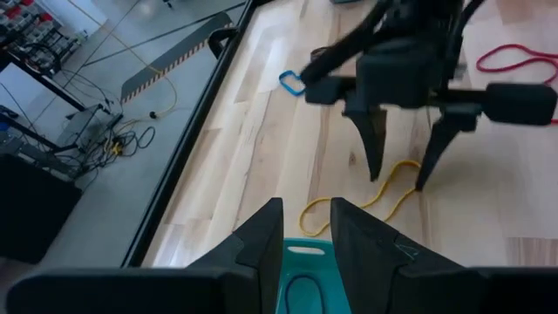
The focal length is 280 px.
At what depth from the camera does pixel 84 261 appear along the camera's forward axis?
181.5 cm

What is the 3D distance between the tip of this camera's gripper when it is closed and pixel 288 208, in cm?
22.3

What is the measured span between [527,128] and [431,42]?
15.0cm

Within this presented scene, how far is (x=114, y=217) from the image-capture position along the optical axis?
1928 mm

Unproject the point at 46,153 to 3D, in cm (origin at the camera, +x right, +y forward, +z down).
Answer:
(-199.2, 236.9, -4.9)

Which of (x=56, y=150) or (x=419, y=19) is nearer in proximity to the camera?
(x=419, y=19)

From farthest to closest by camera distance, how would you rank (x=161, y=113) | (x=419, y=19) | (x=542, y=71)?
(x=161, y=113)
(x=542, y=71)
(x=419, y=19)

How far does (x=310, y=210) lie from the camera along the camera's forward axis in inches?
12.40

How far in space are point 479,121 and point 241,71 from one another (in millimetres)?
412

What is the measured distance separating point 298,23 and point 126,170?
209.0cm

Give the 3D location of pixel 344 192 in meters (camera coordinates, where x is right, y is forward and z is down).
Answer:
(0.069, 0.309, 0.036)

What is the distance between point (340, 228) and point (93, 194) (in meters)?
2.621

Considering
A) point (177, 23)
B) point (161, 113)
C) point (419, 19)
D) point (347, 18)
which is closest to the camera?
point (419, 19)

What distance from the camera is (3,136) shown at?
2.171 m

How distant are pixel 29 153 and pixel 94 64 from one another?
258.7 centimetres

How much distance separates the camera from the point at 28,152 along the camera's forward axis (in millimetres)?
2222

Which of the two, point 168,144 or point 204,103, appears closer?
point 204,103

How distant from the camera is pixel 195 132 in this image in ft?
1.616

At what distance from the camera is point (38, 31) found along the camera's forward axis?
4.672 meters

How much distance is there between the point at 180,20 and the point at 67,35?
112.52 inches

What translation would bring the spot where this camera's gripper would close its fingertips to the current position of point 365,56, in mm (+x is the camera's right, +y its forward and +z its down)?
(48, 86, -91)

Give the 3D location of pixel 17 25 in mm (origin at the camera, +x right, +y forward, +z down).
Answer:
(-4191, 4460, -2129)

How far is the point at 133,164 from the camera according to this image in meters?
2.203

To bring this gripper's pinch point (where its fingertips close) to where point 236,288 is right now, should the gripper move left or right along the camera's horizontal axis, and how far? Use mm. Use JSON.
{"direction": "left", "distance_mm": 17}

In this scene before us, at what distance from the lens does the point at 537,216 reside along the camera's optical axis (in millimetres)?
222

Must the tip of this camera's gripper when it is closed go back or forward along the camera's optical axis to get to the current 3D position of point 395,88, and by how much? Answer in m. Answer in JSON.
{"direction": "forward", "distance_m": 0.079}

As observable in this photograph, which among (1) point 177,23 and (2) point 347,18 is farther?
(1) point 177,23
